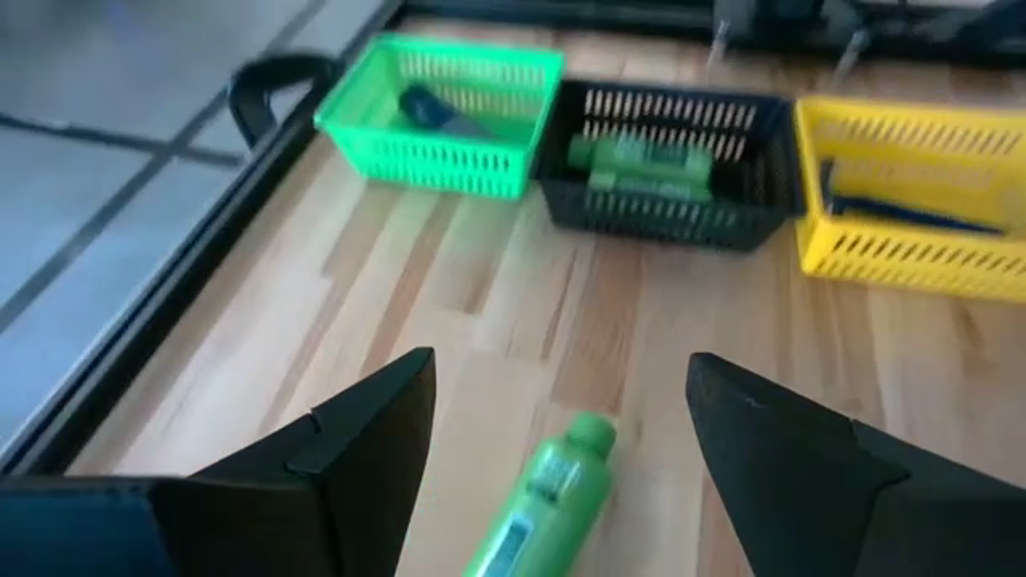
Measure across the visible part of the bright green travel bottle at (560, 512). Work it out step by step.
Actual size ≈ 3.7 cm
Endpoints: (516, 486), (589, 529)
Apparent size = √((589 − 516)² + (529 − 486)²) = 85 px
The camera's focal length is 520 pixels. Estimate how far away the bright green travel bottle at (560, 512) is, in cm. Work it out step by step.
Depth = focal length × actual size ÷ apparent size = 520 × 3.7 ÷ 85 = 22.6 cm
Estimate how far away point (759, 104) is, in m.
0.346
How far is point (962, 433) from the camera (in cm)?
25.9
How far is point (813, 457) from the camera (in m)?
0.069
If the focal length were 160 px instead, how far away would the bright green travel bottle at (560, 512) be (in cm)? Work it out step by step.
Depth = focal length × actual size ÷ apparent size = 160 × 3.7 ÷ 85 = 7.0 cm
